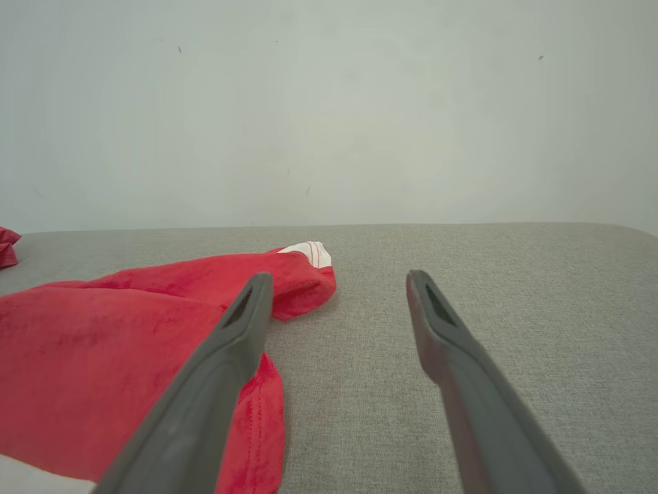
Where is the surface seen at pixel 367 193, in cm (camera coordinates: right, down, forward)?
(7.3, -9.8, 62.8)

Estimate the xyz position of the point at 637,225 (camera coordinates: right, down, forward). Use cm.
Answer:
(55.7, -4.1, 56.2)

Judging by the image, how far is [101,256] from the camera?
42.3 centimetres

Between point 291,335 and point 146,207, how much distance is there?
1.919 ft

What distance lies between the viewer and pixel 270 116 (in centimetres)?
60.5

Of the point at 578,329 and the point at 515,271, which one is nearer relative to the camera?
the point at 578,329

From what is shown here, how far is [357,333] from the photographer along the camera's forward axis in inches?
10.10

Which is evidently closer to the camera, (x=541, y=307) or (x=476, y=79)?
(x=541, y=307)

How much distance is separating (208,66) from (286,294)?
50.7 cm

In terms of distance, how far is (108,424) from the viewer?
7.22 inches

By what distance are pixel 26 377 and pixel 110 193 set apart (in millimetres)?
613

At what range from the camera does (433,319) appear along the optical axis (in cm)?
8.7

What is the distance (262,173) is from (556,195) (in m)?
0.531

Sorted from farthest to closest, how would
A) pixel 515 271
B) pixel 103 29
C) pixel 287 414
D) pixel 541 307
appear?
pixel 103 29
pixel 515 271
pixel 541 307
pixel 287 414

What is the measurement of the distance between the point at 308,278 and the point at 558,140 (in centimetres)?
52.9

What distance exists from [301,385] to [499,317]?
16.5 centimetres

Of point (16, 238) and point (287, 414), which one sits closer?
point (287, 414)

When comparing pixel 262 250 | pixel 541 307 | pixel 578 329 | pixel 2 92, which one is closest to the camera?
pixel 578 329

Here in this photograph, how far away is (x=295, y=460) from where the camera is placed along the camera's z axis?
0.178 m

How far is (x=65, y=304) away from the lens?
0.206 m

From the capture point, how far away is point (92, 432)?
0.595 feet

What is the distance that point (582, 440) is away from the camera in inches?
6.62

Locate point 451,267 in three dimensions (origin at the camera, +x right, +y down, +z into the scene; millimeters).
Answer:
(124, 20, 332)
